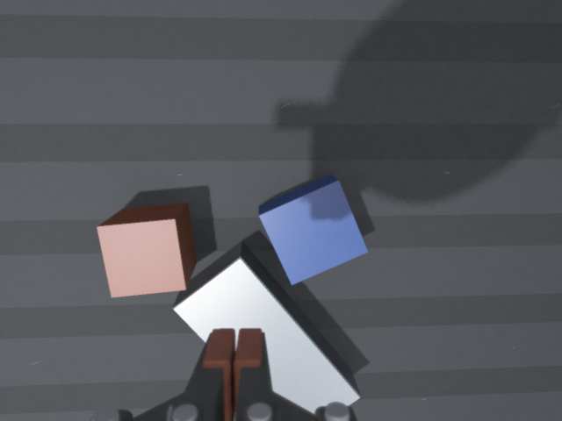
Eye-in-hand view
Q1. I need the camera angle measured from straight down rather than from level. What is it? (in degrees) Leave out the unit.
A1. 14

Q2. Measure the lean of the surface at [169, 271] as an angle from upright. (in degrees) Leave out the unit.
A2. 90

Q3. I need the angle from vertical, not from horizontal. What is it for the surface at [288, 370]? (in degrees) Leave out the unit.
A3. 90

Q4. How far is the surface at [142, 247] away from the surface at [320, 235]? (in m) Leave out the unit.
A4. 0.091

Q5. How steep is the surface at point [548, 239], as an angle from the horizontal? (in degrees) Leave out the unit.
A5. 0

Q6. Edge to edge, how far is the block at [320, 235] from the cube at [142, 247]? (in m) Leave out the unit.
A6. 0.040

